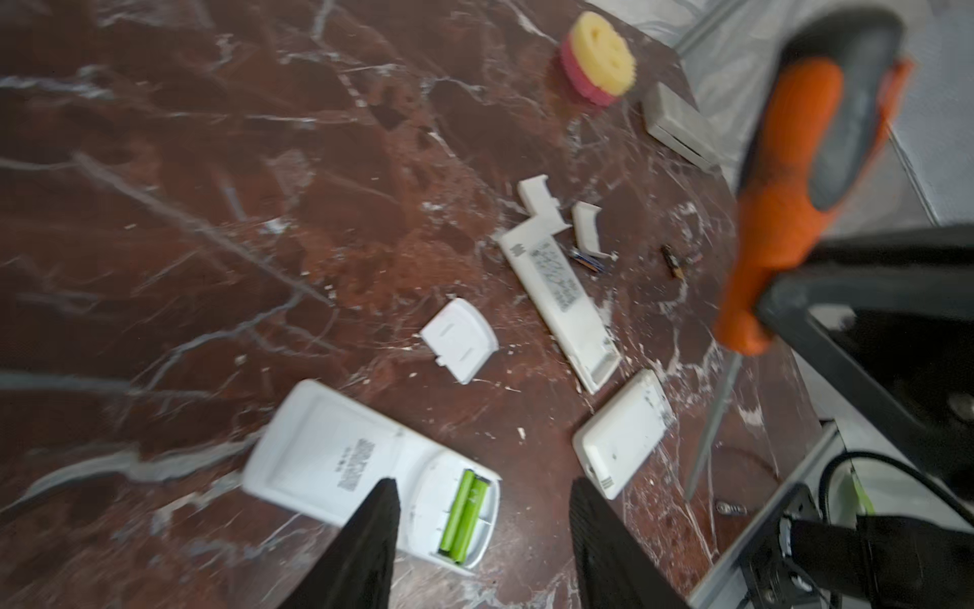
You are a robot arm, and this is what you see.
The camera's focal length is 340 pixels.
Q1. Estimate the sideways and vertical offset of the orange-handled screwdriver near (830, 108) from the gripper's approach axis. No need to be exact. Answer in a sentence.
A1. The in-plane displacement from the gripper axis to the orange-handled screwdriver near (830, 108) amounts to 4 inches right and 4 inches up.

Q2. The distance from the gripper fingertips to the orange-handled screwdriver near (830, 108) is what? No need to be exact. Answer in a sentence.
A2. From the end effector fingertips to the orange-handled screwdriver near (830, 108) it is 5 inches.

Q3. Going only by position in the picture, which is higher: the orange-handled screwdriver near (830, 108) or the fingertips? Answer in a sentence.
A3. The orange-handled screwdriver near (830, 108) is higher in the picture.

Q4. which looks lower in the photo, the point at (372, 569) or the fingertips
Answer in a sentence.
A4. In the photo, the point at (372, 569) appears lower than the fingertips.

